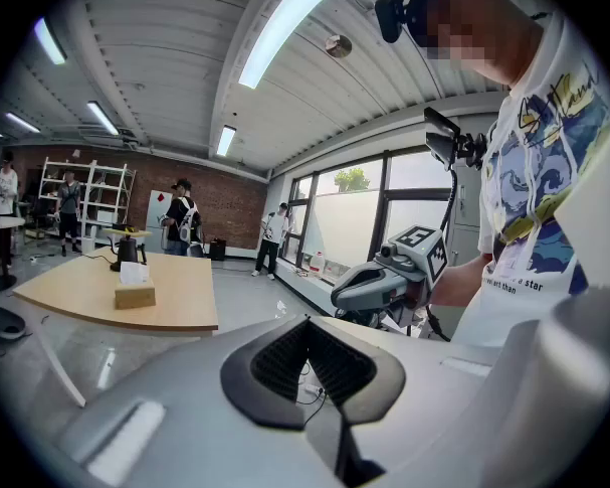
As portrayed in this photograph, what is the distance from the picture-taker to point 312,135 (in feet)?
7.74

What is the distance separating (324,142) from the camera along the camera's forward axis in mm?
2466

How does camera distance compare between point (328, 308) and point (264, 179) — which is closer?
point (328, 308)

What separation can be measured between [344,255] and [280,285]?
1.55 meters

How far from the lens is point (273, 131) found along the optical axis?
2.39 meters

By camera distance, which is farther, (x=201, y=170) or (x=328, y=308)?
(x=201, y=170)

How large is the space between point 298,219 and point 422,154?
279.1 centimetres

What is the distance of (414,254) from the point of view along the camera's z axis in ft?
0.56

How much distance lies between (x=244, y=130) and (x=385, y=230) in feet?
10.08

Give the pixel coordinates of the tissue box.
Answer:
(136, 296)

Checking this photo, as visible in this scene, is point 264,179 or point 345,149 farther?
point 264,179

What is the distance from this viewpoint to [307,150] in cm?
288.8

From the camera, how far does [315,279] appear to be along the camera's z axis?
2.69 meters

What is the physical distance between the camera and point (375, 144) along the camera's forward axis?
5.961 feet

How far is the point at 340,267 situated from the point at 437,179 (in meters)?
1.91

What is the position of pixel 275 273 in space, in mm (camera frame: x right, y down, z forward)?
(-705, 706, 3589)

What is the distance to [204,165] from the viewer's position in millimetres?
3446

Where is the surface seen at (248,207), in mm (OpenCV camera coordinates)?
(-1739, -1120, 4465)
